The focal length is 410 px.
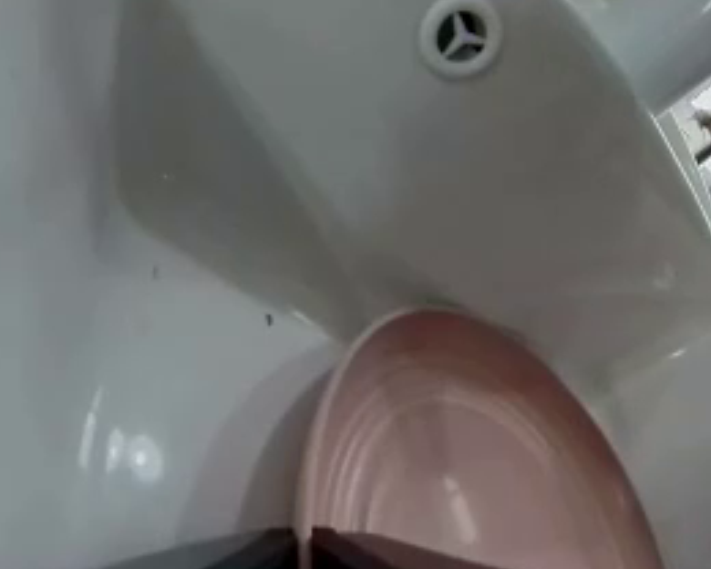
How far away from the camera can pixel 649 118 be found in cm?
15.5

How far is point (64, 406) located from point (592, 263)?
0.760 feet

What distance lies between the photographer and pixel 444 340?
18.7cm

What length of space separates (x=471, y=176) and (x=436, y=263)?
4.3 centimetres

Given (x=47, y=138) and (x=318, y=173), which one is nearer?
(x=47, y=138)

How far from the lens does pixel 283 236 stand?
158 millimetres

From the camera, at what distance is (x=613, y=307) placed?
0.756ft

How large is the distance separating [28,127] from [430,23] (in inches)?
4.57

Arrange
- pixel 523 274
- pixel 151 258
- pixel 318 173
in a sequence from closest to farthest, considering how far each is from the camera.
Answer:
pixel 151 258, pixel 318 173, pixel 523 274

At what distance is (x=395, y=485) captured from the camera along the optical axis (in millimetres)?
148

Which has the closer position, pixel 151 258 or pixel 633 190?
pixel 151 258

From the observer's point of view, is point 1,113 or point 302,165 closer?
point 1,113

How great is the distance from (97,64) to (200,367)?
0.09 m

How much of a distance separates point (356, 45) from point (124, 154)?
79mm

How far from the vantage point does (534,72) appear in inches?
5.39

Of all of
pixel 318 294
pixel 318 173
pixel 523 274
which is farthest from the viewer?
pixel 523 274

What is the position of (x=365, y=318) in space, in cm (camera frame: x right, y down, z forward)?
(0.5, 1.5, 18.8)

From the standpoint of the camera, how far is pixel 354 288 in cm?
18.4

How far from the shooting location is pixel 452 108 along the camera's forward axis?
0.465ft

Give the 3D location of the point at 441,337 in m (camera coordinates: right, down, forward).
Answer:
(0.039, 0.024, 0.186)

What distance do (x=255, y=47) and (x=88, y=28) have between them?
0.158ft

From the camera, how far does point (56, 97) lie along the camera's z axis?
0.264 ft

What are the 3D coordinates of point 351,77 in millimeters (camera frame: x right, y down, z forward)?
(0, -67, 129)
